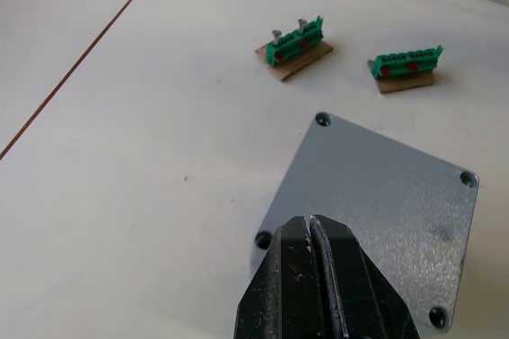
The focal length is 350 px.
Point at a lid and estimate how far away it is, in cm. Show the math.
Pixel: (377, 216)
Opposite edges: (277, 189), (465, 257)
Apparent size = sqrt((465 - 277)^2 + (257 - 189)^2) = 200 px
Actual size ≈ 7.2 cm
Depth = focal length * actual size / apparent size = 350 * 7.2 / 200 = 12.6 cm
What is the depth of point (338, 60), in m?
0.250
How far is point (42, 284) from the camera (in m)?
0.165
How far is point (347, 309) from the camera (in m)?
0.061
